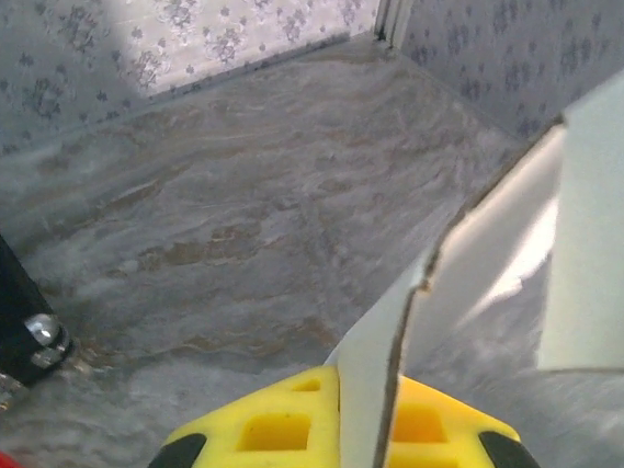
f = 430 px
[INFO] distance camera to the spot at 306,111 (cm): 57.0
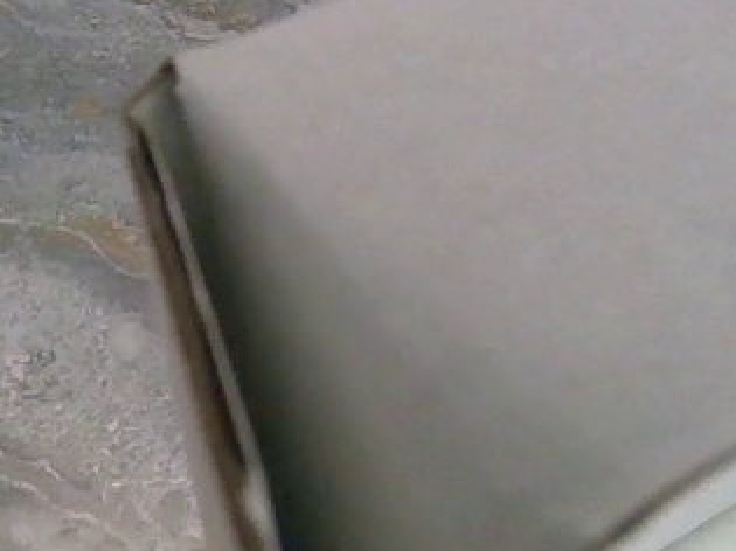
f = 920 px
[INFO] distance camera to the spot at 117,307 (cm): 28.0
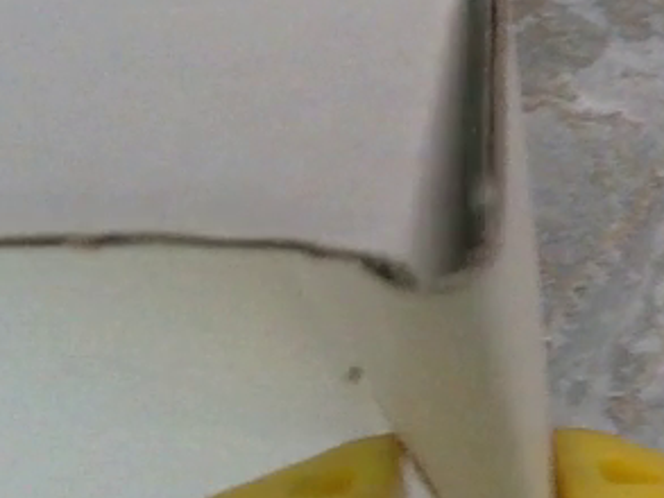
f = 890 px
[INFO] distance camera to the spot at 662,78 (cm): 30.0
